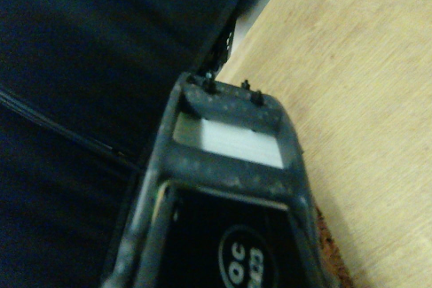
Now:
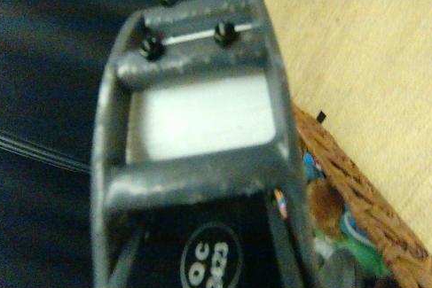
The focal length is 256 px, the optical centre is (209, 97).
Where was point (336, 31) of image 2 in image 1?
[328, 69]
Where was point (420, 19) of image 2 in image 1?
[413, 90]
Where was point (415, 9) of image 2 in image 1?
[411, 77]
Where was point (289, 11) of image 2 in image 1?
[285, 29]
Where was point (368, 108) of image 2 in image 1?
[344, 163]
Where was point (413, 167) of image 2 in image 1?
[376, 240]
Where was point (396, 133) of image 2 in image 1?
[367, 199]
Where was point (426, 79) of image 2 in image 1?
[406, 155]
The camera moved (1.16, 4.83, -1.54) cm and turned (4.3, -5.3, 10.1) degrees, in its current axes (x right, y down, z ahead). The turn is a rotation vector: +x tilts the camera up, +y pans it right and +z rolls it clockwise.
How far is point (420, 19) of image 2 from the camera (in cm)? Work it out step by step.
Same point in image 1: (413, 90)
Lens distortion: too large to triangulate
Depth by eye: about 23.5 cm
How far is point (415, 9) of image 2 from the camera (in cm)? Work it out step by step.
Same point in image 1: (411, 77)
Lens distortion: too large to triangulate
Depth by eye: about 24.4 cm
